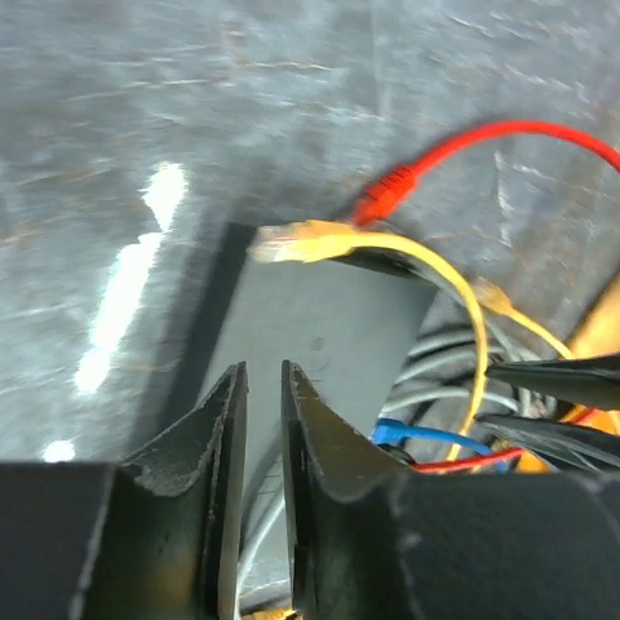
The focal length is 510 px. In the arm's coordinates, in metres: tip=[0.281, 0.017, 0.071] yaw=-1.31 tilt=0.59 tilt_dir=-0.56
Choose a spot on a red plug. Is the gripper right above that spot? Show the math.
Red plug: at (381, 202)
Where the gripper would land: (190, 288)
Offset right in the image ≈ 0.088 m
Offset up in the image ≈ 0.025 m
Image right, in the arm's axes = (cos(yaw), sin(yaw)) = (cos(-1.31), sin(-1.31)) = (0.258, -0.966)
Image up, in the arm's axes = (-sin(yaw), cos(yaw)) = (0.966, 0.258)
Move = offset right * image right + offset up * image up = 0.088 * (0.258, -0.966) + 0.025 * (0.966, 0.258) = (0.047, -0.079) m
Target = tip + move = (0.281, 0.017) + (0.047, -0.079) = (0.328, -0.062) m
Distance to move = sqrt(0.047^2 + (-0.079)^2) = 0.092 m
Lined up (within 0.02 m)? 0.092 >= 0.02, so no
